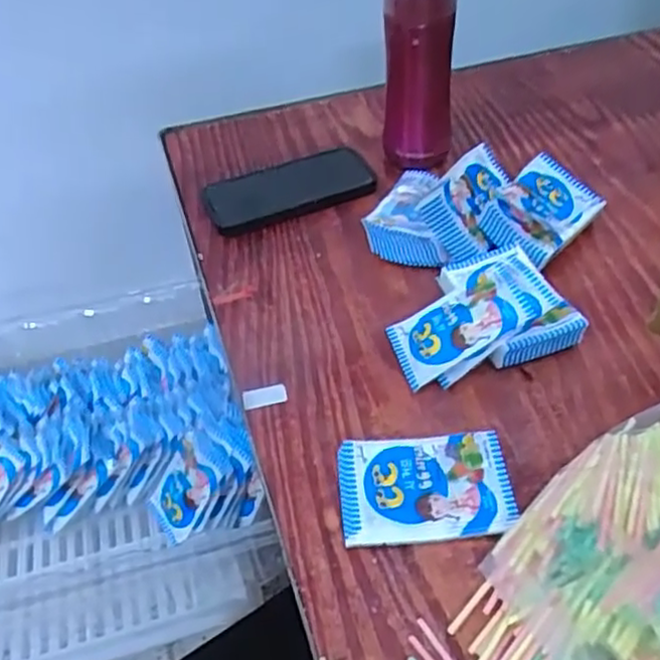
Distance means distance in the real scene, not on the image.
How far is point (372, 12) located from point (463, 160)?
53.3 cm

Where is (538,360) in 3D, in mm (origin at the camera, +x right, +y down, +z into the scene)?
(157, 23, 532)

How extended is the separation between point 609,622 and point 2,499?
579mm

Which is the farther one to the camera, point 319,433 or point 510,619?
point 319,433

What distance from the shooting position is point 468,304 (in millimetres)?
536

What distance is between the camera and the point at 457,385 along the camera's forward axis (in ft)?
1.711

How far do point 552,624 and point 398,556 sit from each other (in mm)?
96

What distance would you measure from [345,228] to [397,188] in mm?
65

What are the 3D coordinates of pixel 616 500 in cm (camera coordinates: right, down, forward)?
(15.9, 9.5, 39.2)

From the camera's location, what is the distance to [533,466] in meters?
0.470

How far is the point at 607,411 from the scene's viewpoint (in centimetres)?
49.9

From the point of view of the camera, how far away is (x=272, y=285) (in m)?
0.625

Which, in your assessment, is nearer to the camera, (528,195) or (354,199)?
(528,195)

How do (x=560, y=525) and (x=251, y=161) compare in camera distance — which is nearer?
(x=560, y=525)

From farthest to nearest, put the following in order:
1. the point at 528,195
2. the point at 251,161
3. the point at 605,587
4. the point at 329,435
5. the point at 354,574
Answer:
the point at 251,161 → the point at 528,195 → the point at 329,435 → the point at 354,574 → the point at 605,587

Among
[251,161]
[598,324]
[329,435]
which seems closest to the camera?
[329,435]

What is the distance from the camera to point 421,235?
0.618 meters

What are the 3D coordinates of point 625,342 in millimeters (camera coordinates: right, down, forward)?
(226, 10, 541)

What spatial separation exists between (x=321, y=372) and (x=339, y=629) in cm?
20.0

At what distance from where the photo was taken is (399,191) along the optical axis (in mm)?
669

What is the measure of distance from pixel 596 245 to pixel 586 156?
0.156 m

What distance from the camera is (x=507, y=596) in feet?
1.311

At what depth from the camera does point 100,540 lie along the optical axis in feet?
2.393
